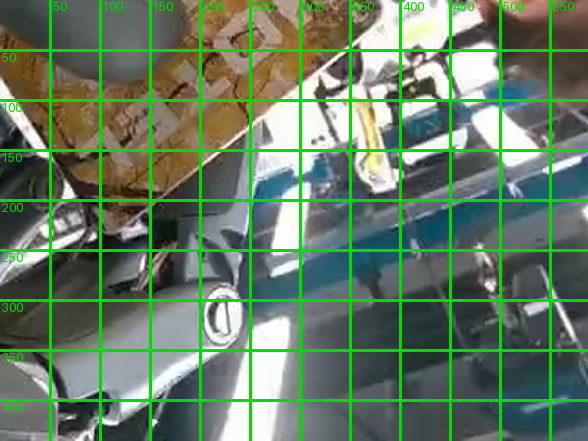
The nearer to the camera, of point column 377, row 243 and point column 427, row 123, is point column 427, row 123.
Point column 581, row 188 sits 4.05 metres from the camera.
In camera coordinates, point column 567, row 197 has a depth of 4.07 metres.
